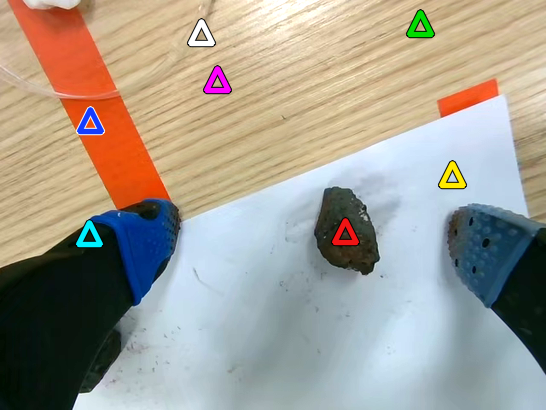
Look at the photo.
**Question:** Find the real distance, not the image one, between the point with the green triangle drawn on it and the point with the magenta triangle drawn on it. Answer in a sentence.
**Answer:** That's roughly 7 cm.

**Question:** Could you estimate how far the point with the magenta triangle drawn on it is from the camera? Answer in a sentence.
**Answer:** That's 11 cm.

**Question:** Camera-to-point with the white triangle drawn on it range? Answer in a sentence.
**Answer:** I'd estimate 11 cm.

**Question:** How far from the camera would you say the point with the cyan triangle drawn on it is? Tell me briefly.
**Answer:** About 8 cm.

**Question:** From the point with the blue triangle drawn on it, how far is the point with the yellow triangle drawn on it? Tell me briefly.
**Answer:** Somewhere around 13 cm.

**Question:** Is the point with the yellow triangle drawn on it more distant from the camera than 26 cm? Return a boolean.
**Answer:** false

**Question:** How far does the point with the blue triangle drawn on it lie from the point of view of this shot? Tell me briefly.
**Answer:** Estimated at 12 cm.

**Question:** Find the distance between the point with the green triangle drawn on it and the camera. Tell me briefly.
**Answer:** 11 cm or so.

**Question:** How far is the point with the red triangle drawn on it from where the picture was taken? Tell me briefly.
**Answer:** About 10 cm.

